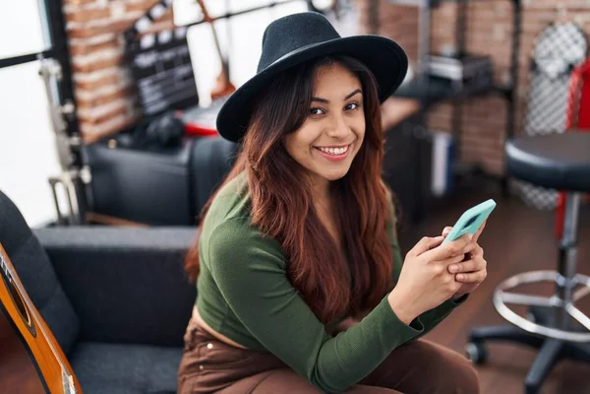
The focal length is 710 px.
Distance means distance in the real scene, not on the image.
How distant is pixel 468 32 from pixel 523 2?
34 centimetres

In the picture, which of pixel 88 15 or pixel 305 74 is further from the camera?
pixel 88 15

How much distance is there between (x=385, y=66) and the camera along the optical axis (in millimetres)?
1490

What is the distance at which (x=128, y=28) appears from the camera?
2.49 m

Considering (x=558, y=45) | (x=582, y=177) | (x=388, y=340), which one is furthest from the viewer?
(x=558, y=45)

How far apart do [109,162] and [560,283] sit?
1.54 m

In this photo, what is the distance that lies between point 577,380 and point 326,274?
1236 millimetres

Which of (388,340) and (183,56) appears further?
(183,56)

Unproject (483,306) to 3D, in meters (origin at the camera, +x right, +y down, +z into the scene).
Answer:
(0.71, 0.41, 2.65)

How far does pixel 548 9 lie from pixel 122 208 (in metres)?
2.24

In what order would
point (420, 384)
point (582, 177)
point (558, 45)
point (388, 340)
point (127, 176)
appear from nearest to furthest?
point (388, 340) → point (420, 384) → point (582, 177) → point (127, 176) → point (558, 45)

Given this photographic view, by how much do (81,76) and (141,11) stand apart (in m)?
0.36

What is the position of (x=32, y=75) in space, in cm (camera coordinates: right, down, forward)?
(-85, -40, 230)

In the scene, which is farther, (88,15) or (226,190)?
(88,15)

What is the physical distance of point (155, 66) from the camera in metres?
2.58

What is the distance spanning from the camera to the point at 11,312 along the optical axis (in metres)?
1.17

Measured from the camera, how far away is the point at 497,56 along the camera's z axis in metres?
3.61

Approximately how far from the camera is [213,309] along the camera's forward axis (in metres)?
1.46

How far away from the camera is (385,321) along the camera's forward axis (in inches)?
49.1

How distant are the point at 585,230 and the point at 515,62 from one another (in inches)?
35.6

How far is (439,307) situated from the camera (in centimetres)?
144

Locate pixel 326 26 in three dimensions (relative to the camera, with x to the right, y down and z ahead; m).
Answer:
(0.06, -0.34, 1.39)

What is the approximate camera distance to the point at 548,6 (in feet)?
11.1
